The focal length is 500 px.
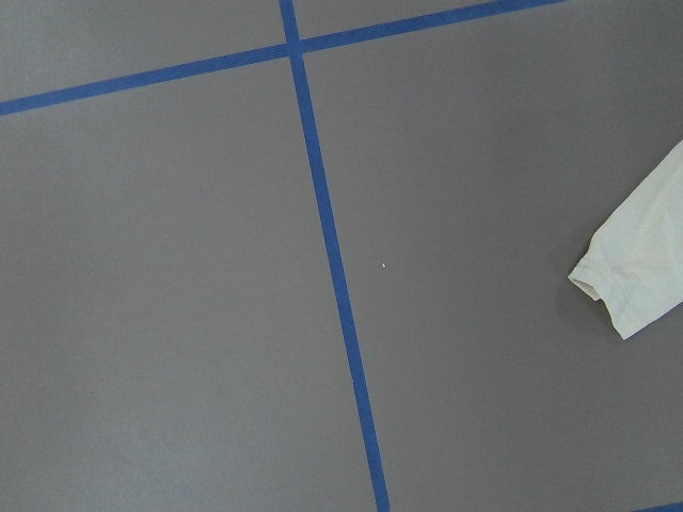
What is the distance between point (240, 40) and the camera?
0.373 m

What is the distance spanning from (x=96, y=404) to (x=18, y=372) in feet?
0.216

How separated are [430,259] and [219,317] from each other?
0.167 metres

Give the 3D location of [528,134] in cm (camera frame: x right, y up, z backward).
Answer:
(14.0, 9.3, -37.2)

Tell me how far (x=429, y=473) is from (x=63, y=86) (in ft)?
1.334

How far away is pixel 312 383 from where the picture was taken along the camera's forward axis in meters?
0.380

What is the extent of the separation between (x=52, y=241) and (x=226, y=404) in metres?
0.183

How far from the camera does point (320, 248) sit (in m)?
0.377

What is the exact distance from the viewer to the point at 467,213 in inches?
14.75

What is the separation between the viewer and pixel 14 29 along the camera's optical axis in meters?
0.376

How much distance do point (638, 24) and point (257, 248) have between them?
1.085 ft

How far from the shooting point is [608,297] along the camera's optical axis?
0.357 meters

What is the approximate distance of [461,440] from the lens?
380 millimetres

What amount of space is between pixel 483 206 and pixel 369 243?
9.0 centimetres

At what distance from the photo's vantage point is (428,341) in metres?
0.378

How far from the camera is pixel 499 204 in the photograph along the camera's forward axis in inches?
14.73

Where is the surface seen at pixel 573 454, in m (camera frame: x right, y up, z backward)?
(0.177, -0.150, -0.378)

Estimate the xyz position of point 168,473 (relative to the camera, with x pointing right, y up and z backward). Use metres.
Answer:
(-0.135, -0.166, -0.384)
